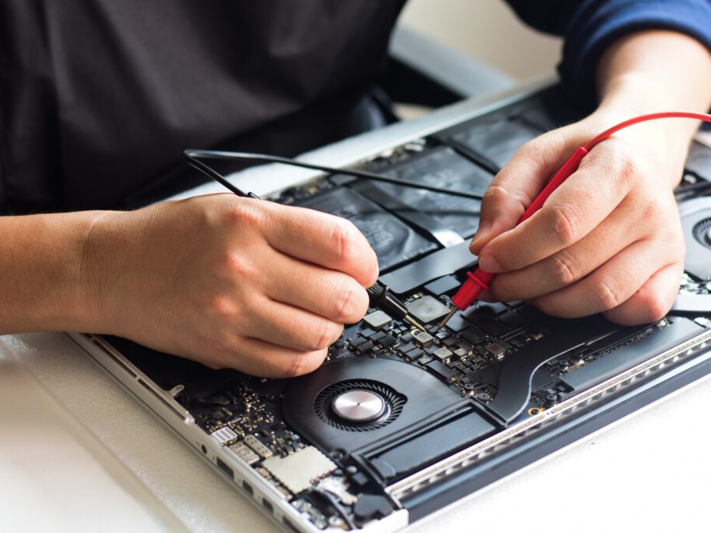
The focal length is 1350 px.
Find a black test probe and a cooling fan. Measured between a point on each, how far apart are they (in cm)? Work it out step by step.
Black test probe: at (378, 287), depth ~ 50.2 cm
Cooling fan: at (363, 401), depth ~ 47.0 cm
Offset across the image ~ 4.0 cm
Depth offset = 50.2 - 47.0 = 3.2 cm
Straight-line distance = sqrt(offset across the image**2 + depth offset**2) = sqrt(4.0**2 + 3.2**2) = 5.1 cm
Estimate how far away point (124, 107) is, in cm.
62.3
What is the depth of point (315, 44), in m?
0.675
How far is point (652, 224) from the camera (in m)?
0.518
